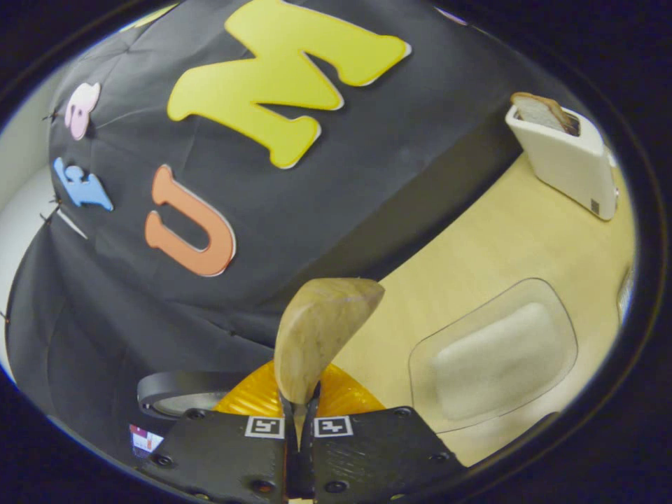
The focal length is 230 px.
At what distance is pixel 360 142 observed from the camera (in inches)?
13.92

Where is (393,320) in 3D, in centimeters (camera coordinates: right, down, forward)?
(13.4, 16.6, 48.4)

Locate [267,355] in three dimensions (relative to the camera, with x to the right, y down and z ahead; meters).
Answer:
(-0.220, 0.390, 0.674)

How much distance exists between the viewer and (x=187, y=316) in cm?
71.7

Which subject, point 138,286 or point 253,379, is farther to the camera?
point 138,286

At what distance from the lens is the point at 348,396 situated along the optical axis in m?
0.087

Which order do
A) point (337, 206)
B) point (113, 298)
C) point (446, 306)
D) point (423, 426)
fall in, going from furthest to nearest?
point (113, 298) → point (337, 206) → point (446, 306) → point (423, 426)

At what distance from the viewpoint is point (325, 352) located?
0.084 metres

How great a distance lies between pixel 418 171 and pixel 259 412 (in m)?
0.438

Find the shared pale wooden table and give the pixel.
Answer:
[500, 238]

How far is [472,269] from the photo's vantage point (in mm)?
391

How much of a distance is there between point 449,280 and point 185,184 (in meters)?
0.612

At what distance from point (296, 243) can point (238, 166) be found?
0.235 meters

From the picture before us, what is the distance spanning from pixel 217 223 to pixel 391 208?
1.306ft

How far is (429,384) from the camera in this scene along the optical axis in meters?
0.314

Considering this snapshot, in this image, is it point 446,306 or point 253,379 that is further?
point 446,306

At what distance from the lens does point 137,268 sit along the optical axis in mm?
634

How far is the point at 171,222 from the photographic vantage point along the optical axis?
0.500 metres
